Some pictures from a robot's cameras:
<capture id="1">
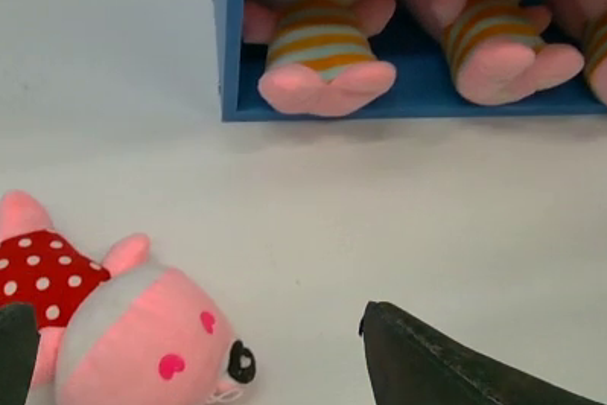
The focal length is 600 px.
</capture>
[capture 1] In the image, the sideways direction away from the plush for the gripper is right.
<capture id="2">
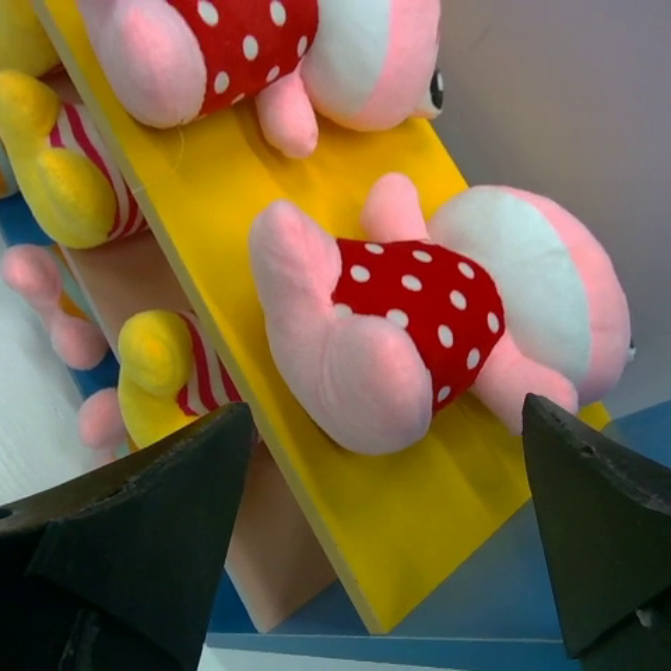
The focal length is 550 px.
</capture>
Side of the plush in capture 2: right.
